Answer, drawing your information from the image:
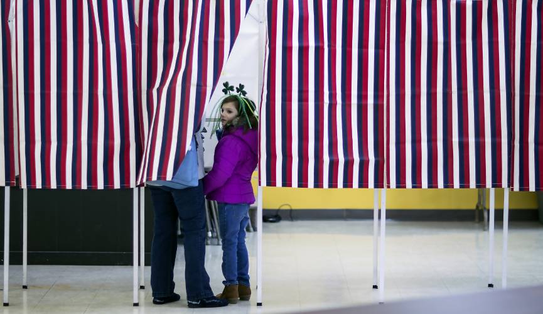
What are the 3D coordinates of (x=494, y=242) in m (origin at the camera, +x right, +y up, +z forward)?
(2.02, -0.77, 13.88)

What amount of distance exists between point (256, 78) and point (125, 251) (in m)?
2.08

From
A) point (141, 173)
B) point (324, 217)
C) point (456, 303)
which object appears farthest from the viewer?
point (324, 217)

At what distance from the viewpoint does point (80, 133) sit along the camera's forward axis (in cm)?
873

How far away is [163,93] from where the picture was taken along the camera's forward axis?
27.7 ft

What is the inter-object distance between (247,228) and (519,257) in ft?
12.3

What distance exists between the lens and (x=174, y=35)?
853 centimetres

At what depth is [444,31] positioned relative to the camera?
29.3 ft

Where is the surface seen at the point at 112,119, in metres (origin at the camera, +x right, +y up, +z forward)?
(-0.90, 0.21, 8.68)

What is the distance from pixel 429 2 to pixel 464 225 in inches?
295

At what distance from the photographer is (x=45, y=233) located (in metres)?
11.2

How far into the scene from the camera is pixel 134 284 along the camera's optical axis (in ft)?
28.9

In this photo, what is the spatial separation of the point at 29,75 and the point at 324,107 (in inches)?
66.4

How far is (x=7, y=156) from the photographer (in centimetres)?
892

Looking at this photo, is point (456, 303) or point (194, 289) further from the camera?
point (194, 289)

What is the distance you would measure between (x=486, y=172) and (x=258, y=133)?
54.8 inches

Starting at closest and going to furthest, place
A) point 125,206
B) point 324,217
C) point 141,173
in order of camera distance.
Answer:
point 141,173 < point 125,206 < point 324,217

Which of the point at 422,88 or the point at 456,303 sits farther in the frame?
the point at 422,88

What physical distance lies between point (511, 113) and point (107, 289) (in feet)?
9.00

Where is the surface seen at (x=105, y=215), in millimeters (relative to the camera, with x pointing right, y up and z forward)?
(-1205, -421, 11133)

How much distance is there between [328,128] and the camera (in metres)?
8.81

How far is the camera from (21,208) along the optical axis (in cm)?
1109
